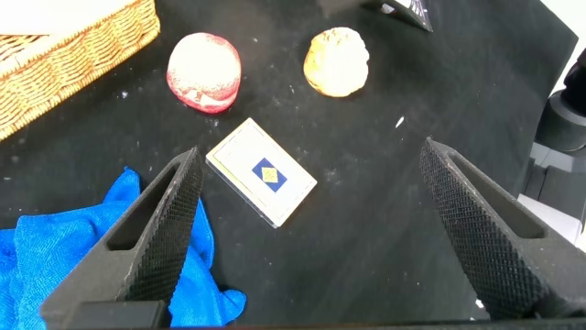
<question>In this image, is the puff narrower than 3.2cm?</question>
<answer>nope</answer>
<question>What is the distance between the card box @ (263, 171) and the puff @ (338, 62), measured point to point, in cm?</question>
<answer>15.2cm</answer>
